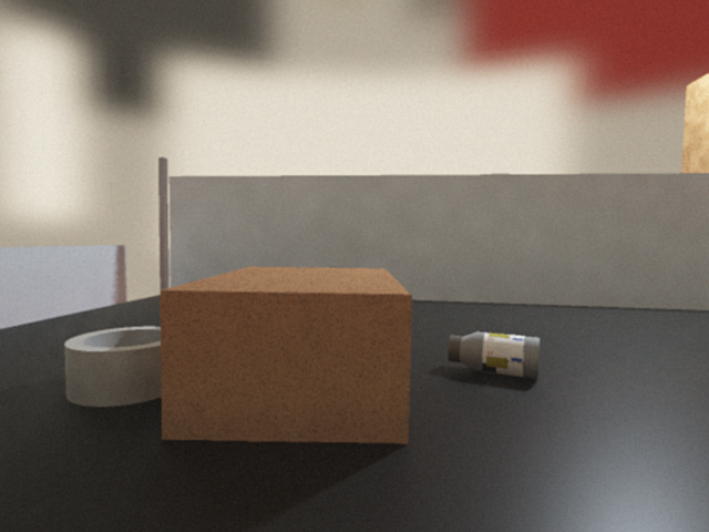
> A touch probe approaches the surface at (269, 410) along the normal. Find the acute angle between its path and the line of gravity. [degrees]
90 degrees
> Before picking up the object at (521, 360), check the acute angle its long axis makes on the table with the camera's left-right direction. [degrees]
23 degrees
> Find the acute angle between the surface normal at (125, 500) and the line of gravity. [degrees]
0 degrees
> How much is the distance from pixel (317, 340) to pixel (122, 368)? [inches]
7.4 inches
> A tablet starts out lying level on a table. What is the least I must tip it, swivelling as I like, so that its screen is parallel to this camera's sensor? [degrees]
86 degrees
